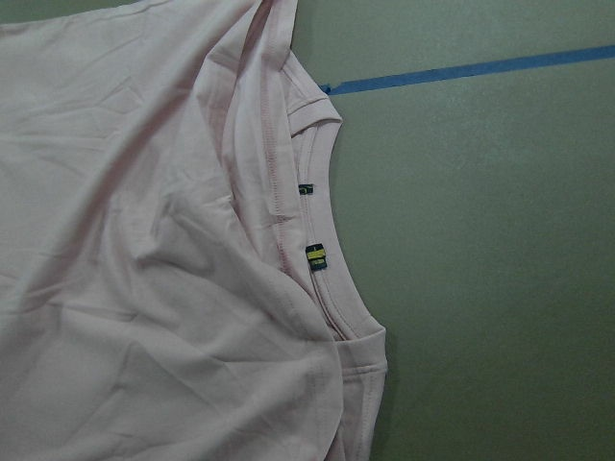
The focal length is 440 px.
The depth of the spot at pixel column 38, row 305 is 0.313 meters.
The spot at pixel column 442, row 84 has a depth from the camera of 0.322 meters.
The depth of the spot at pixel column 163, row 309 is 0.301 meters.
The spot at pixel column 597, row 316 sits 0.259 meters from the camera.
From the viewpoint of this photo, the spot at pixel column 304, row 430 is 0.265 meters away.
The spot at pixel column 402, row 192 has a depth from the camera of 0.302 meters.
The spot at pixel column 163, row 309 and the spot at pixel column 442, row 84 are 0.252 meters apart.
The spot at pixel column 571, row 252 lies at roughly 0.272 meters from the camera.
